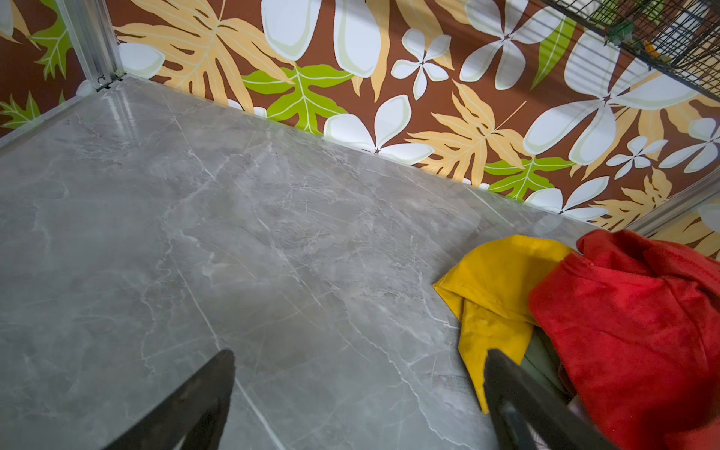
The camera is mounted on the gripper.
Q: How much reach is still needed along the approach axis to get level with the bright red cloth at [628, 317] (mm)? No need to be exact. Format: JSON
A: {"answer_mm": 88}
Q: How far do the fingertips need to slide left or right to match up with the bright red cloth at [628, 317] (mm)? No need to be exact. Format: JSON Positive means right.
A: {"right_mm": 224}
